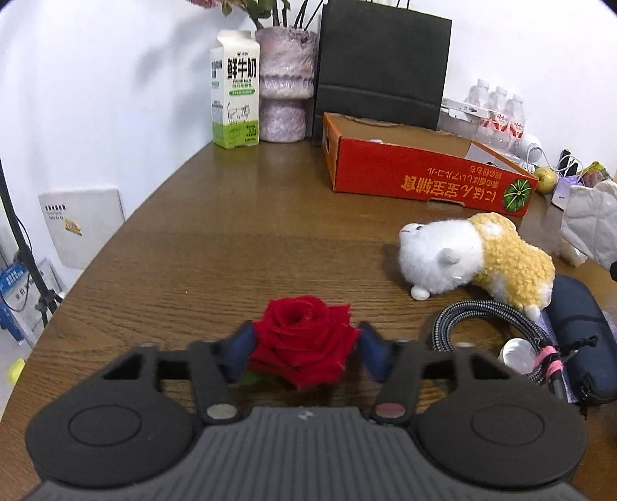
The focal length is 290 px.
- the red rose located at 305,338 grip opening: 4.5 centimeters
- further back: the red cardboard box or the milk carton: the milk carton
